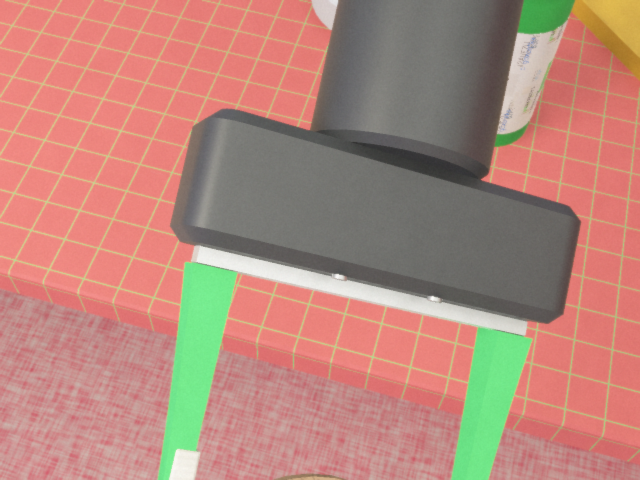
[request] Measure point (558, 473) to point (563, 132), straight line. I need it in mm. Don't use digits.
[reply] eight hundred forty-seven millimetres
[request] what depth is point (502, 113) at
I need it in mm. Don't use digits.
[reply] five hundred ninety-one millimetres
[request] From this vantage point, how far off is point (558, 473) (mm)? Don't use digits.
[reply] one thousand three hundred thirty-one millimetres
